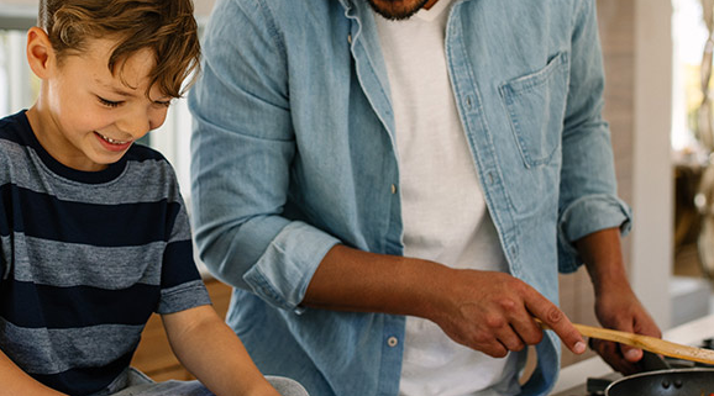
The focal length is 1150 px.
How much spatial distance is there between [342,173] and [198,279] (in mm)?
281

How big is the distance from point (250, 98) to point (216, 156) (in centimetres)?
9

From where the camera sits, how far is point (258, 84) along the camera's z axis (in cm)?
162

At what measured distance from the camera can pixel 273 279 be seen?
156 cm

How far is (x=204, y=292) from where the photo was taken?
146 cm

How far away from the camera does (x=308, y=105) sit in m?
1.62

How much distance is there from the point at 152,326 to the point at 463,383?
158 cm

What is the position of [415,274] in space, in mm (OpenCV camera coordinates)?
(76, 100, 1500)

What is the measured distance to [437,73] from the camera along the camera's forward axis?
1692mm

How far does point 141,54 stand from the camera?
1.28 m

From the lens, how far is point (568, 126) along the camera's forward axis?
1.93m

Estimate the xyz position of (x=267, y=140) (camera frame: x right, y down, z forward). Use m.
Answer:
(-0.13, -0.08, 1.62)

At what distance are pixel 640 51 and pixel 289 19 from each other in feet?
11.2

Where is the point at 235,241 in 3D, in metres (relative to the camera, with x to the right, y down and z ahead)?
(-0.17, 0.06, 1.58)

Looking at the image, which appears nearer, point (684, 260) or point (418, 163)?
point (418, 163)

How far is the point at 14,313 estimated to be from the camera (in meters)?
1.30

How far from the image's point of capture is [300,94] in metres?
1.62

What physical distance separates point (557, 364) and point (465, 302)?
1.13 feet

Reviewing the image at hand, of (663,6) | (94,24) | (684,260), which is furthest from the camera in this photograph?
(684,260)

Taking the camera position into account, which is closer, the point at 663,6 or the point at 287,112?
the point at 287,112

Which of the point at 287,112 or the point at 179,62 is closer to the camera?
the point at 179,62

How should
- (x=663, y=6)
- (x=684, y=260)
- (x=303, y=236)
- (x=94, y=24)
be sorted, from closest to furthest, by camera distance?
(x=94, y=24) → (x=303, y=236) → (x=663, y=6) → (x=684, y=260)

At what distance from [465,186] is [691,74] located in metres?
10.5
